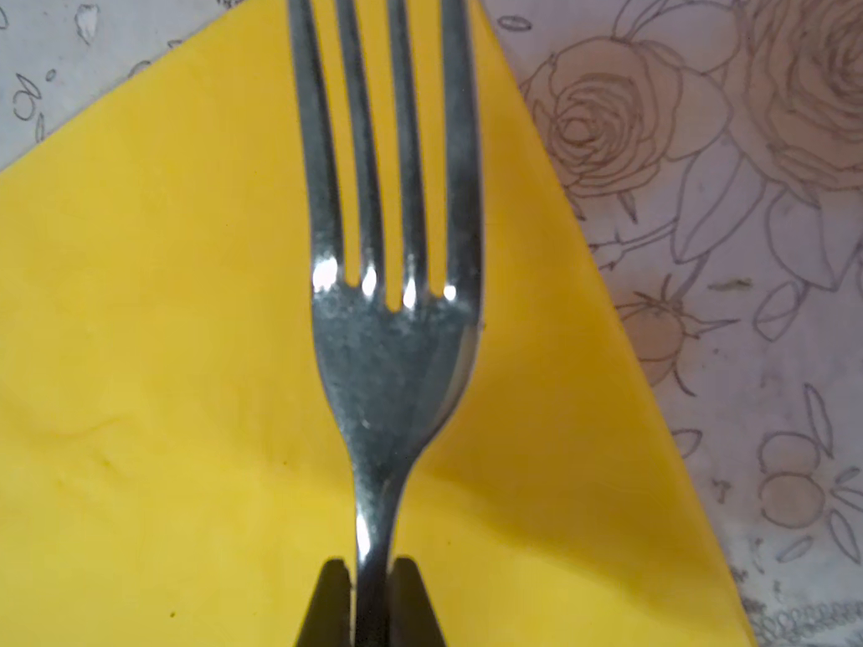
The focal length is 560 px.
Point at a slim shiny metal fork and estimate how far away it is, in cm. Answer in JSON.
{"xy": [394, 358], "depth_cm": 8.5}
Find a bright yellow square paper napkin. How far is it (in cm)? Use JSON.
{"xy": [48, 397], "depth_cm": 13.5}
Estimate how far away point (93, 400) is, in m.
0.13
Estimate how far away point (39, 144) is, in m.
0.13
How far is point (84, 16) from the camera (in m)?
0.12
